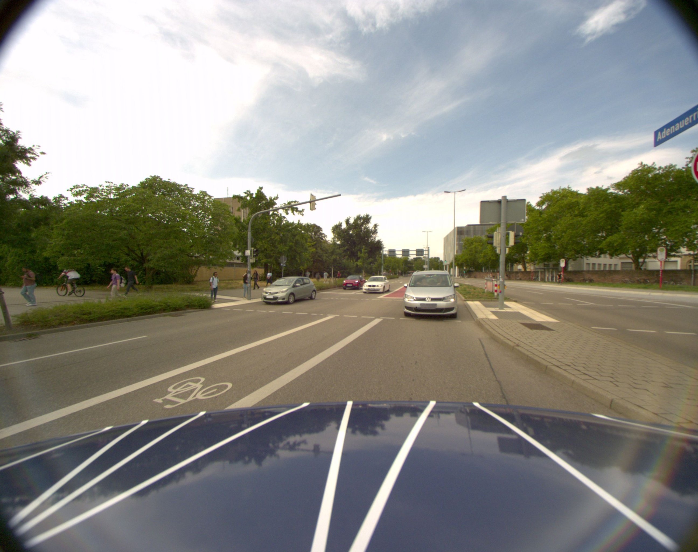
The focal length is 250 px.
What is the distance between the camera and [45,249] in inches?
281

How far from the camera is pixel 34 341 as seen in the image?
664 centimetres

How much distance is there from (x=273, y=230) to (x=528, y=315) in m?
25.9

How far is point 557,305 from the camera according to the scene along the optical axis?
1162cm

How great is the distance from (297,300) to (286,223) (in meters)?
23.2

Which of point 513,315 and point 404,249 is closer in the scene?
point 513,315

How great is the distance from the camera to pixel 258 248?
28.0 metres

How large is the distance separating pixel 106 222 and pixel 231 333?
497 inches

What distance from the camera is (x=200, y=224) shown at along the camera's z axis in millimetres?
15751

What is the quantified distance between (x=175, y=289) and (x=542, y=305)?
80.5 ft

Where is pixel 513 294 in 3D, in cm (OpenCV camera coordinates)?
(1157, 109, 1735)

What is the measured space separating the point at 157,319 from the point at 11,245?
4.11 m

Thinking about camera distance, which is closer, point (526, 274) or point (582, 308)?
point (582, 308)

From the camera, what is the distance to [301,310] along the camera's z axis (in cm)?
1154

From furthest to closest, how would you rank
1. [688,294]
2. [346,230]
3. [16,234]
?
1. [346,230]
2. [688,294]
3. [16,234]

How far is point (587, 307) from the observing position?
36.1ft

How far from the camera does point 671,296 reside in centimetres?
1619

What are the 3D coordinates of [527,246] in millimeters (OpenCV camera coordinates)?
(38279, -7005, 53084)

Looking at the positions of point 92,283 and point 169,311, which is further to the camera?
point 92,283

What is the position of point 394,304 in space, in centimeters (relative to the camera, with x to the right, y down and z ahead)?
(237, 139, 1310)

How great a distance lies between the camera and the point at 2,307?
6604mm

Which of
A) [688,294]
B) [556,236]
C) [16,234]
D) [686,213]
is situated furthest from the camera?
[556,236]

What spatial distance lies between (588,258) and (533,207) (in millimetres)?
20208
